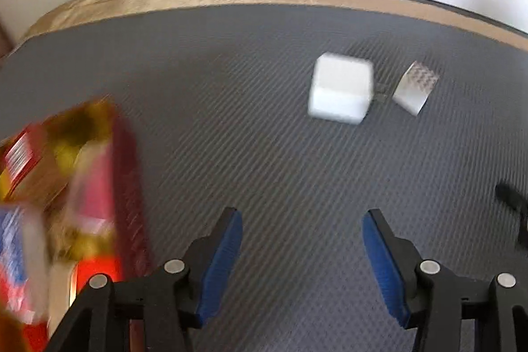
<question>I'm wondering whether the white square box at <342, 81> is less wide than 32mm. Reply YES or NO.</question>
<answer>NO</answer>
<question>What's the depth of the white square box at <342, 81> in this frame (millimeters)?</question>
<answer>237</answer>
